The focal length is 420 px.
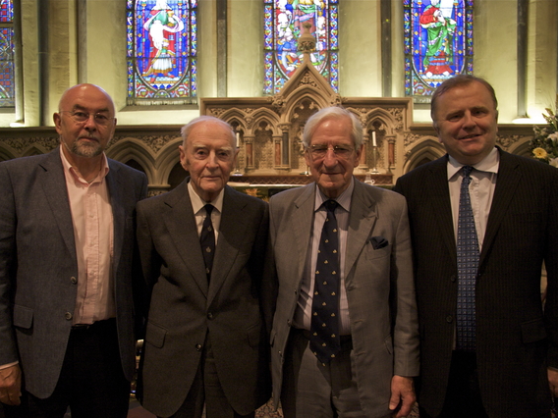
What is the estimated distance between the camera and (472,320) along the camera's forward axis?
1.55 meters

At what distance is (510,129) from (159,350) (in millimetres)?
6201

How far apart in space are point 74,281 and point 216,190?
25.2 inches

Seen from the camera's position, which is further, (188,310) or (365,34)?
(365,34)

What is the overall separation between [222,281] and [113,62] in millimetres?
6608

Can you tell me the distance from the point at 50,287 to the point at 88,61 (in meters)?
6.22

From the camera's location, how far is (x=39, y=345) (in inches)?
62.3

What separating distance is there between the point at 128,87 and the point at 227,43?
1.95 metres

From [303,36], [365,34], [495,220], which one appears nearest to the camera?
[495,220]

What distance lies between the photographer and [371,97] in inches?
238

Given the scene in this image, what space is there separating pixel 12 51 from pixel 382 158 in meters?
6.39

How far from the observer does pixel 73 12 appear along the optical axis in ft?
21.9

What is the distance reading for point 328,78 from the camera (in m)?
7.17

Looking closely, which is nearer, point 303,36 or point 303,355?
point 303,355

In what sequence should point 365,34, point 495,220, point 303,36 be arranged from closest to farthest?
point 495,220 < point 303,36 < point 365,34

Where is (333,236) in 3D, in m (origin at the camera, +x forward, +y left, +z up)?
(1.61, -0.21, -0.11)

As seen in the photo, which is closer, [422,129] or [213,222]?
[213,222]

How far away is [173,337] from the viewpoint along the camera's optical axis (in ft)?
5.20

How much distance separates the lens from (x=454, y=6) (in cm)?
713

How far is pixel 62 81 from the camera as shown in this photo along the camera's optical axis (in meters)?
6.63

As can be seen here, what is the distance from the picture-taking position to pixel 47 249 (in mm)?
1614

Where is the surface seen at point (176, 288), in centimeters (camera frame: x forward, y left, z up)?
(162, 39, -31)

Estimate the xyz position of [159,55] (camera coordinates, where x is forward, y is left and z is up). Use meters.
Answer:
(7.23, 2.04, 2.63)
